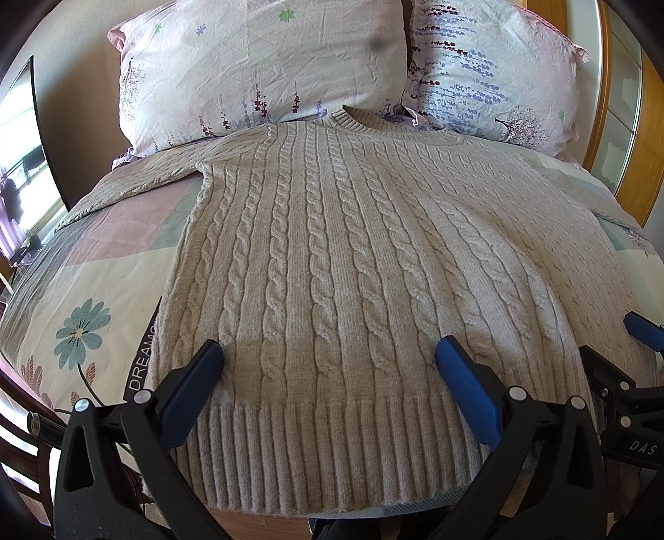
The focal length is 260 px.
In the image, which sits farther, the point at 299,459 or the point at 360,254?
the point at 360,254

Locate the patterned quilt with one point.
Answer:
[83, 291]

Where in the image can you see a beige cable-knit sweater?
(353, 258)

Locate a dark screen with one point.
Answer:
(25,138)

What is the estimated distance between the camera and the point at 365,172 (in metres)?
0.235

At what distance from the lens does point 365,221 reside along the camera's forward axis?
0.588ft

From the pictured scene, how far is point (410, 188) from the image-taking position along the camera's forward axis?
0.219 meters

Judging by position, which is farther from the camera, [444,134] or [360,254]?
[444,134]

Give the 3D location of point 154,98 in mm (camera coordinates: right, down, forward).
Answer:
(-301, -297, 279)

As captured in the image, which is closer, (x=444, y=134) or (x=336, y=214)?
(x=336, y=214)

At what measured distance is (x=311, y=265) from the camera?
15.0 cm

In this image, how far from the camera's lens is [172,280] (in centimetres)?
13.7

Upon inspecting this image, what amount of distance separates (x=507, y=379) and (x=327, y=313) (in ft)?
0.321

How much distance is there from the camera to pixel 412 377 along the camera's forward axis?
10.2 cm

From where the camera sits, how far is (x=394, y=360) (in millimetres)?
109

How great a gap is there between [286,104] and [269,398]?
404 mm

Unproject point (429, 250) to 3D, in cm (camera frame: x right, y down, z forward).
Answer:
(6.4, -1.4, 15.6)

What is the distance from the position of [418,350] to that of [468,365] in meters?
0.031

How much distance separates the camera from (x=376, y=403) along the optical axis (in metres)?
0.096

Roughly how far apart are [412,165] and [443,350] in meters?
0.226
